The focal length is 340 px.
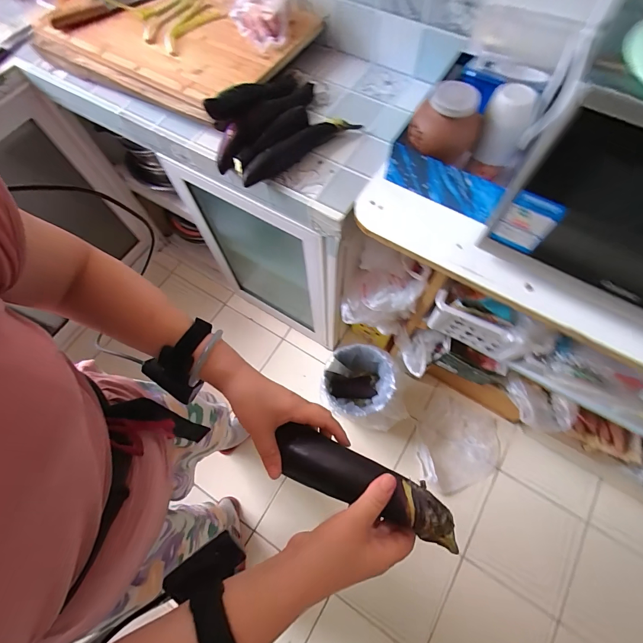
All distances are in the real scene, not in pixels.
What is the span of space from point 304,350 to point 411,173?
0.839 metres

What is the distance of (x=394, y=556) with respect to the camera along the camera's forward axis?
0.310m

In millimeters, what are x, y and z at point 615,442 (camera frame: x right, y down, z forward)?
(845, 348, 974)

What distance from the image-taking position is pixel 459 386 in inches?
47.70

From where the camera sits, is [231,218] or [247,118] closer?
[247,118]

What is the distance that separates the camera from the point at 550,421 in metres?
0.950

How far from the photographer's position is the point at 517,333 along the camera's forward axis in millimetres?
670

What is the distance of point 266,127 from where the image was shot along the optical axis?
24.83 inches

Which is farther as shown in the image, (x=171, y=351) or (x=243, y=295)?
(x=243, y=295)

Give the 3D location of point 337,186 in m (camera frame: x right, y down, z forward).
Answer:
(0.029, -0.245, 0.617)

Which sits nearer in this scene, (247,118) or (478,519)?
(247,118)

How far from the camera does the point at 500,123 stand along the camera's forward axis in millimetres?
554

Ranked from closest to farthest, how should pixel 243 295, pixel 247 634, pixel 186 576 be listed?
pixel 247 634 < pixel 186 576 < pixel 243 295

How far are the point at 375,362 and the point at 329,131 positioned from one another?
66.1 cm

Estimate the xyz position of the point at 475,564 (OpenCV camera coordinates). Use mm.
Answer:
(476, 752, 1049)

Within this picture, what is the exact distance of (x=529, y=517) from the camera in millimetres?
1091

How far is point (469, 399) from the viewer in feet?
3.970

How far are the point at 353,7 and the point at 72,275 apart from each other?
28.99 inches

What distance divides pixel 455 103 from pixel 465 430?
3.347 feet

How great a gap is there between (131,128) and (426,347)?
36.28 inches

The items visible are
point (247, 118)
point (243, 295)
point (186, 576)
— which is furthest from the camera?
point (243, 295)

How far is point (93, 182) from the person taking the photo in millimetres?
1094

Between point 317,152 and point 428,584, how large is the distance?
4.091 ft
